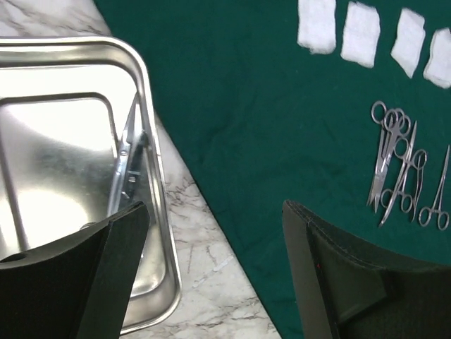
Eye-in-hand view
Input: Are both of these false from the camera's view: 'the scissors seen at (435, 210) is right of the gripper' and 'the gripper is left of the scissors seen at (435, 210)'?
(A) yes
(B) no
Output: B
Input: With col = int(2 * x / width), which index would the scissors seen at (435, 210) get, column 0 or column 1?
(A) column 1
(B) column 0
Output: A
Input: Moving the tray seen at (69, 90) away from the photo's centre by pulling: which side is the puller on, left or right?
(A) left
(B) right
Output: A
